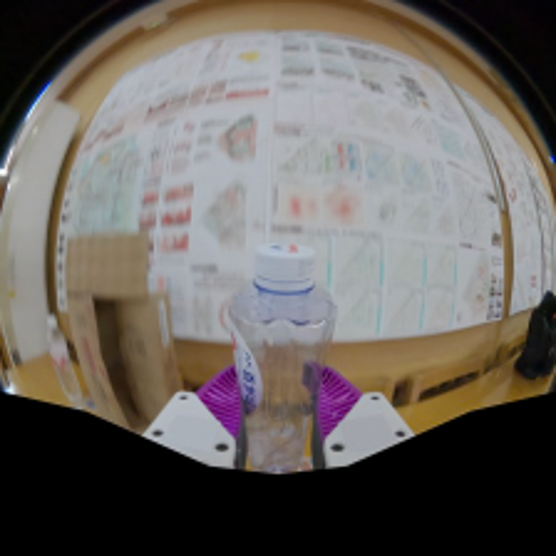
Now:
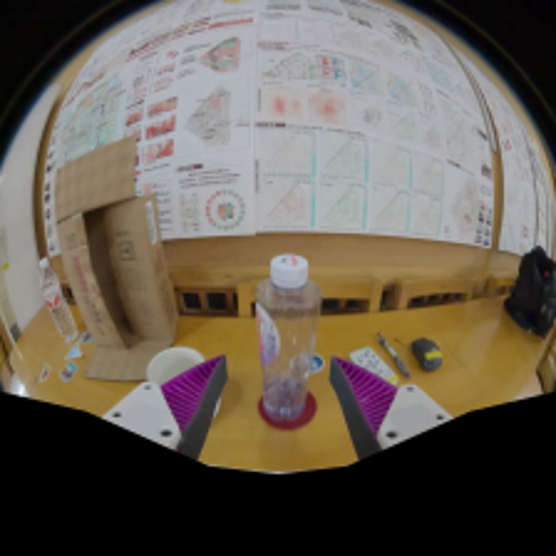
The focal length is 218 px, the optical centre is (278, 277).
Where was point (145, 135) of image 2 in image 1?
[160, 222]
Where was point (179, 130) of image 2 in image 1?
[195, 224]
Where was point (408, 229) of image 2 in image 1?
[421, 327]
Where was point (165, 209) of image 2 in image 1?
[178, 307]
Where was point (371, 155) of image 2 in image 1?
[385, 256]
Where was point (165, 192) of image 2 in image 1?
[178, 289]
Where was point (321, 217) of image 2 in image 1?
[335, 326]
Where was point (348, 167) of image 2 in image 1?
[363, 273]
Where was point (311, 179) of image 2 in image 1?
[326, 288]
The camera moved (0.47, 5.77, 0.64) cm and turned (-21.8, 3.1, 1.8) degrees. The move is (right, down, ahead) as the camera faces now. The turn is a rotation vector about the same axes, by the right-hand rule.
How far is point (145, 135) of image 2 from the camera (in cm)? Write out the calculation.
In image 1: (160, 222)
Lens distortion: too large to triangulate
Estimated depth ≈ 35.4 cm
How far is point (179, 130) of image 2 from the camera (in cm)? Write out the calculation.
In image 1: (195, 224)
Lens distortion: too large to triangulate
Estimated depth ≈ 35.8 cm
